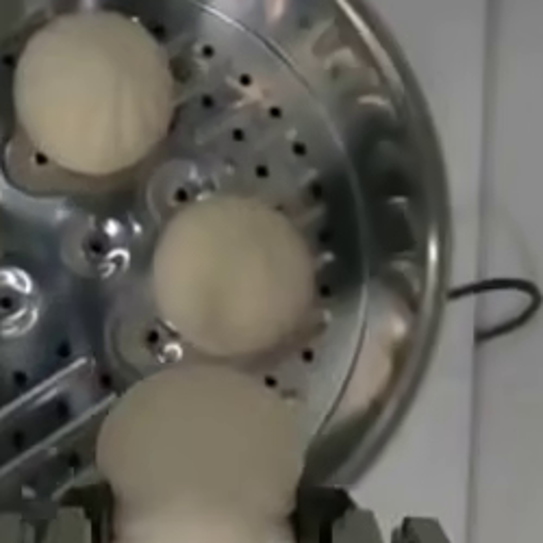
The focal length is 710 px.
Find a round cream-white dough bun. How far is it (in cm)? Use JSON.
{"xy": [96, 85], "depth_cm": 31.6}
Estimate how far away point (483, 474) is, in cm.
51.6
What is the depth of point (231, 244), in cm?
31.8
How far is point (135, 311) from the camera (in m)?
0.348
